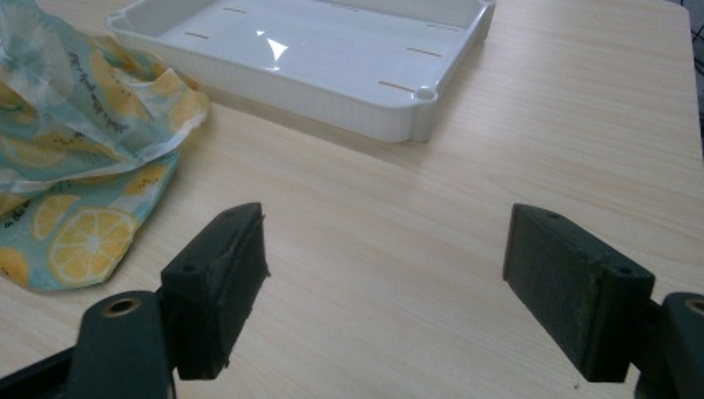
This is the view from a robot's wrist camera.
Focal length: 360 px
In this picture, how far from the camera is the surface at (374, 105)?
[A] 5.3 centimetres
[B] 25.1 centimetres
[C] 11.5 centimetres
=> [B] 25.1 centimetres
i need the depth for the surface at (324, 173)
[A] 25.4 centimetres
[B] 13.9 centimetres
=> [A] 25.4 centimetres
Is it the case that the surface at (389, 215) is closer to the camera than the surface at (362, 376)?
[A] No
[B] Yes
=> [A] No
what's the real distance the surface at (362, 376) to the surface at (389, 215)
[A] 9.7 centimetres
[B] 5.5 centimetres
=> [A] 9.7 centimetres
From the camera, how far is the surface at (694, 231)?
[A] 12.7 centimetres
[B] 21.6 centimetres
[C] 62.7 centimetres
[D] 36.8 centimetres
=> [B] 21.6 centimetres
